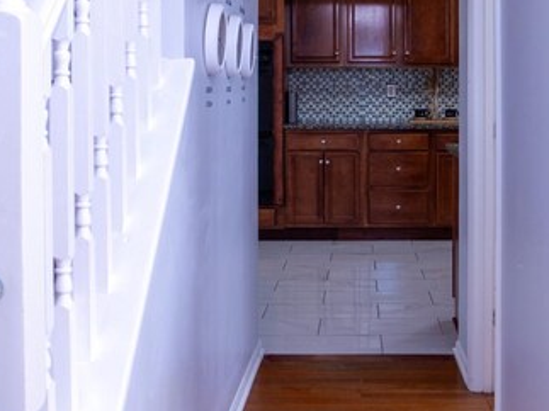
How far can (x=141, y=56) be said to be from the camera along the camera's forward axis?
191 cm

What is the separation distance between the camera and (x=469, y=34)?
3.36 metres

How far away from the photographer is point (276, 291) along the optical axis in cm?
530

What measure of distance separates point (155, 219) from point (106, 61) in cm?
38

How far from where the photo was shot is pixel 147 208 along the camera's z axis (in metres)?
1.80

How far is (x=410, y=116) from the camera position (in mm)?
7510

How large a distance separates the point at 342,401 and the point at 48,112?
235 cm

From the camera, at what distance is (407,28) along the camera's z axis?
23.2ft

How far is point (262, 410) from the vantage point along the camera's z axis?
10.7 feet

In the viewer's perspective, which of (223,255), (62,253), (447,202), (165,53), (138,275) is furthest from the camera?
(447,202)

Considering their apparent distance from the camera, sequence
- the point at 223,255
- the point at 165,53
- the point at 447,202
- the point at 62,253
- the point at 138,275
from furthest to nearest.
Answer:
1. the point at 447,202
2. the point at 223,255
3. the point at 165,53
4. the point at 138,275
5. the point at 62,253

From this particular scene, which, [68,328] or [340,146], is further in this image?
[340,146]

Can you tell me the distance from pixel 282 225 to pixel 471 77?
12.7 ft

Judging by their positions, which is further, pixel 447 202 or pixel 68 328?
pixel 447 202

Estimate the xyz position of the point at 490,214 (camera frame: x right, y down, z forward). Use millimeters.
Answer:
(894, 39, 3339)

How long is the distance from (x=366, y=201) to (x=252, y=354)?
3506 mm

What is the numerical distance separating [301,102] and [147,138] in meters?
5.76

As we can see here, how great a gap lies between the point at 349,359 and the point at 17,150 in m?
2.99

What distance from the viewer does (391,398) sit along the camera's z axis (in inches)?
132

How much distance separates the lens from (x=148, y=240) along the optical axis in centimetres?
174

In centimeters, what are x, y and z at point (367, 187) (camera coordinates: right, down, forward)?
(81, -15, 701)

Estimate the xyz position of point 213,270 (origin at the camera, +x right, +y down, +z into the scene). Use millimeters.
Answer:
(-194, 208, 2655)

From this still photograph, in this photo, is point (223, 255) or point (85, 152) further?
point (223, 255)
